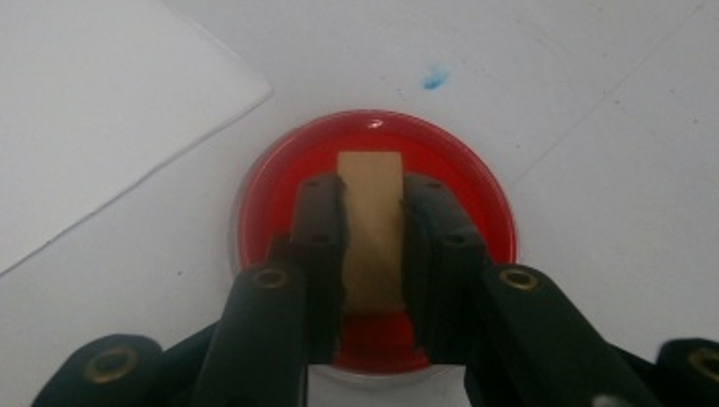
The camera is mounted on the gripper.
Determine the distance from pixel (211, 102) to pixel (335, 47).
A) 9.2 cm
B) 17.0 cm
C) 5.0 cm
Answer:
C)
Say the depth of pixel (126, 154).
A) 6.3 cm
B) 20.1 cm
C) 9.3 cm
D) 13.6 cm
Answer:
D)
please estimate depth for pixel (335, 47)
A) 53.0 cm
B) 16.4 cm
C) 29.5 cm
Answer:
B)
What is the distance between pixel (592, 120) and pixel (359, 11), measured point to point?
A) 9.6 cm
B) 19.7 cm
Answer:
A)
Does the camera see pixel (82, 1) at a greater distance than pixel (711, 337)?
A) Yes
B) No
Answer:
A)
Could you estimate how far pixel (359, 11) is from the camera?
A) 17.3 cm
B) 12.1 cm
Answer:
A)
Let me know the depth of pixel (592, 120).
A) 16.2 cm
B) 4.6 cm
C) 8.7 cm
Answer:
A)
